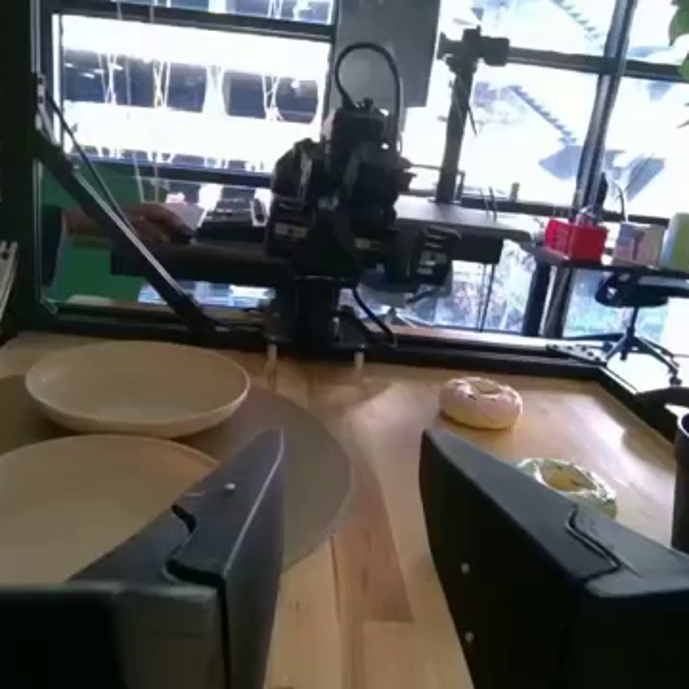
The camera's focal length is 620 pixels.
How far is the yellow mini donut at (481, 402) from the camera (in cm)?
61.2
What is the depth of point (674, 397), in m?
0.672
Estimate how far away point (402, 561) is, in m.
0.403
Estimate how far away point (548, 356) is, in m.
0.836
